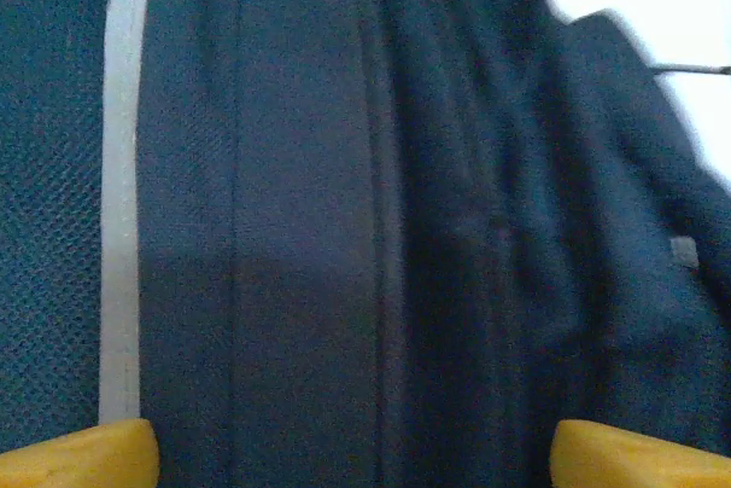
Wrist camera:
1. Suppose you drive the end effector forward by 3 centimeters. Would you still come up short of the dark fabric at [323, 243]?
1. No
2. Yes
1
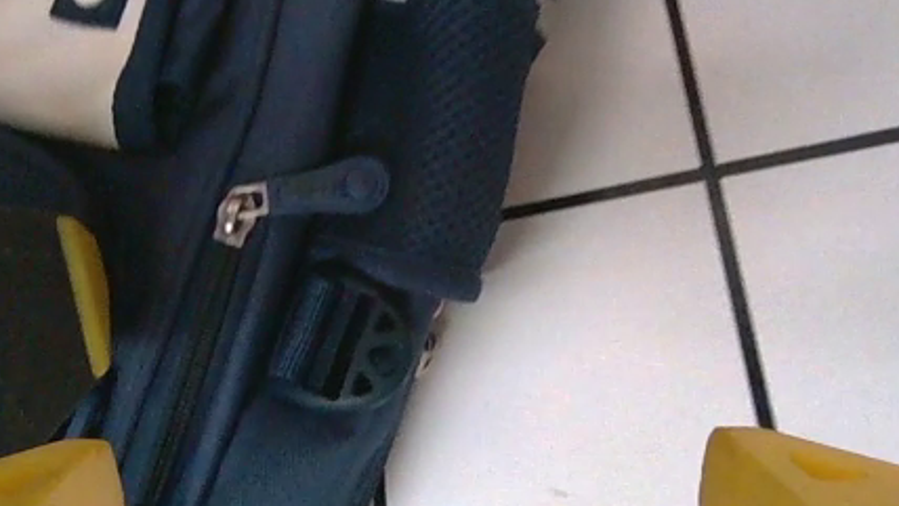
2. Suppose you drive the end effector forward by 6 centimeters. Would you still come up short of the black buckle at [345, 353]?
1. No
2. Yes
2
